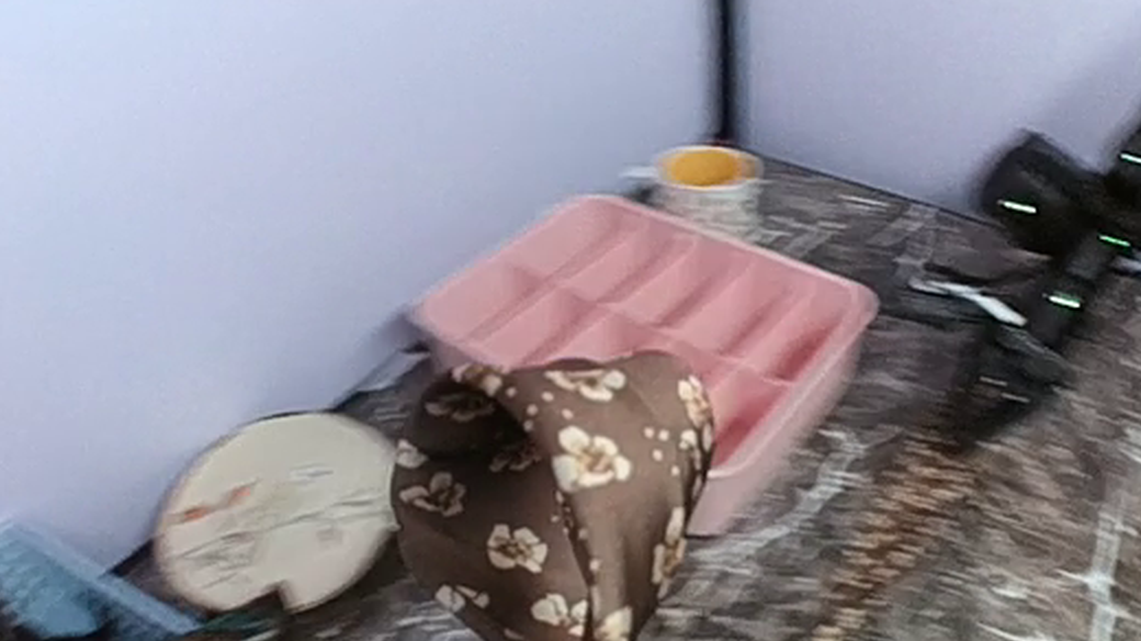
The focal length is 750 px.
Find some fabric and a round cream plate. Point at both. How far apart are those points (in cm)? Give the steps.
Fabric: at (578, 525), depth ≈ 8.8 cm
Round cream plate: at (281, 505), depth ≈ 53.9 cm
Offset across the image ≈ 27.6 cm
Depth offset = 53.9 − 8.8 = 45.1 cm
Total distance = √(offset across the image² + depth offset²) = √(27.6² + 45.1²) = 52.9 cm
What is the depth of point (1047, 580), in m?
0.429
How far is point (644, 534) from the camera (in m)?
0.094
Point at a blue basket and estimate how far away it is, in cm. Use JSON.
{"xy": [42, 580], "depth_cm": 43.4}
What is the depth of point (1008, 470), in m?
0.514
